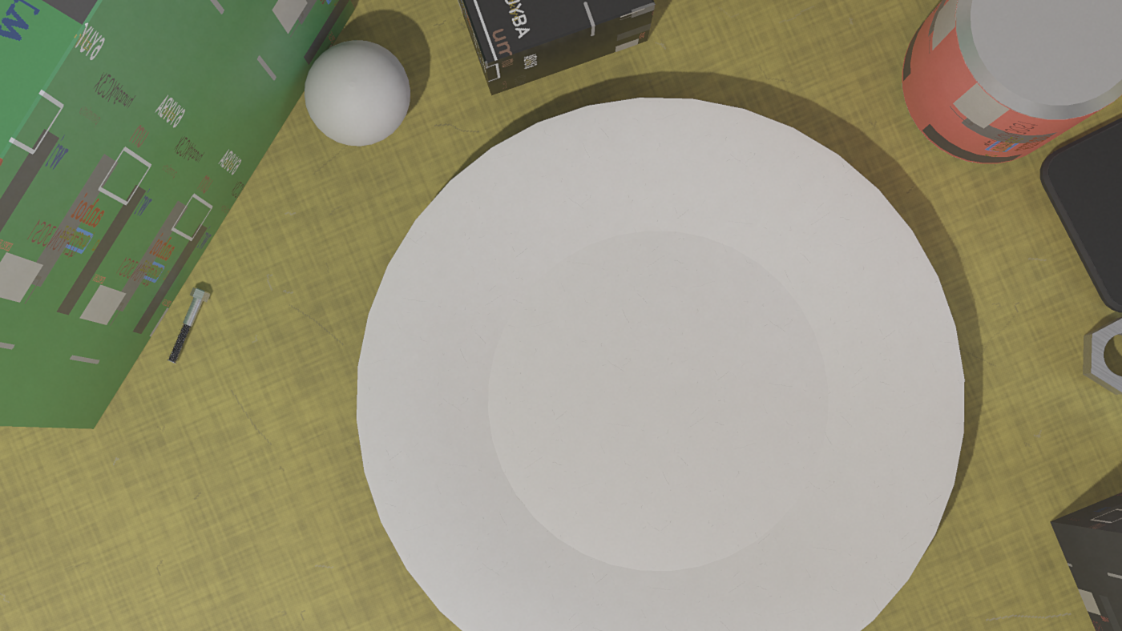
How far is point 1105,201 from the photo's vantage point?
2.692 ft

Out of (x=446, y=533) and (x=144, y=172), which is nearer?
(x=144, y=172)

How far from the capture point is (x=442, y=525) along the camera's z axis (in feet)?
2.64

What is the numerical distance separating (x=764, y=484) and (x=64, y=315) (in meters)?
0.28

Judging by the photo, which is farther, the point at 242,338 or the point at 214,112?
the point at 242,338

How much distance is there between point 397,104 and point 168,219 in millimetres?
106

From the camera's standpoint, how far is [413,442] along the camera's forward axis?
0.81m

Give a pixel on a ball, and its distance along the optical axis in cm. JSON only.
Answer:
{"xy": [357, 93], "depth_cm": 79.1}

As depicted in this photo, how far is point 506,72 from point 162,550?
0.739 feet

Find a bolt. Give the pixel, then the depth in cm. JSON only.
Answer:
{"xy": [188, 320], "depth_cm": 82.1}

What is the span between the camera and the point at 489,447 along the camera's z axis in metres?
0.82

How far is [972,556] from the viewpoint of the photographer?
0.82 metres

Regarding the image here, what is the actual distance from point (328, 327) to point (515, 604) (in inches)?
5.05

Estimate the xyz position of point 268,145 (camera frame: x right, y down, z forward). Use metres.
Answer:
(-0.113, -0.065, 0.825)

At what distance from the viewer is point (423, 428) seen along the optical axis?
0.81 metres

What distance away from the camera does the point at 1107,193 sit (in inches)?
32.31

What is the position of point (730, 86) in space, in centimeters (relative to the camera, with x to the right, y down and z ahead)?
(6.6, -8.9, 83.2)

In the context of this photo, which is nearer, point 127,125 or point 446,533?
point 127,125

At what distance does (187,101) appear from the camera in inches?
26.51
